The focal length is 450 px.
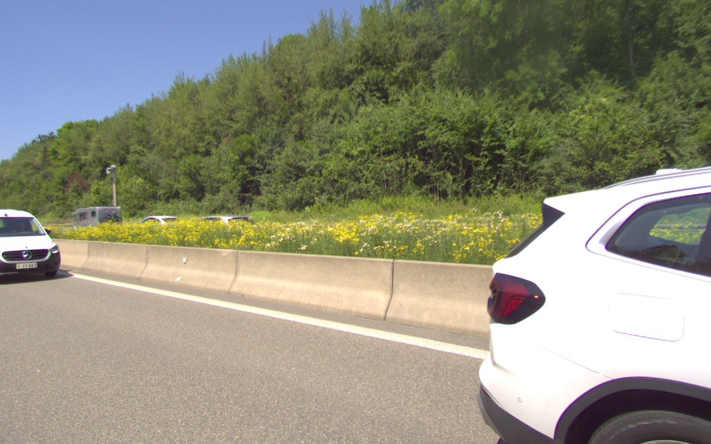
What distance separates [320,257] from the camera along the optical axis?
7.25 metres

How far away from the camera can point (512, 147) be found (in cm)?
3222

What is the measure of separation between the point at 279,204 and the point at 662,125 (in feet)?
111

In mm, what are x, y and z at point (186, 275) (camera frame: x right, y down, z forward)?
(-3613, 1111, 9407)

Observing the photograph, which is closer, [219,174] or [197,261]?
[197,261]

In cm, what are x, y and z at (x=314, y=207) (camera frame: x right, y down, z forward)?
(-383, -130, 4172)

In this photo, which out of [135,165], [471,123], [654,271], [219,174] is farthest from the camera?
[135,165]

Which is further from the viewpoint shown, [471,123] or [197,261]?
[471,123]

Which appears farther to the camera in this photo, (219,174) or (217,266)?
(219,174)

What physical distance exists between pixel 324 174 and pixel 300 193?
146 inches

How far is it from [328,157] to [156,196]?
3670 centimetres

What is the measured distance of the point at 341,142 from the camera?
133 ft

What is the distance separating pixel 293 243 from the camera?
813 cm

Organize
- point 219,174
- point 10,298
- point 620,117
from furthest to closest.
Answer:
point 219,174
point 620,117
point 10,298

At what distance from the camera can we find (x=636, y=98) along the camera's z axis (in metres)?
32.9

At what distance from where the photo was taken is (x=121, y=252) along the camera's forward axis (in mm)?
11370

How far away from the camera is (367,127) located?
129 ft

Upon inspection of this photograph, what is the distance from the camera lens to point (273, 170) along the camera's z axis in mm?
49759

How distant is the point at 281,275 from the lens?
7.74m

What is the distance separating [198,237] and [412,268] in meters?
6.24

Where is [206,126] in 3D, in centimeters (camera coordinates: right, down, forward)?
(-2121, -1317, 6199)

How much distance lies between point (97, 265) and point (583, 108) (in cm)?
3191

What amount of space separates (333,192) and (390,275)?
115 ft
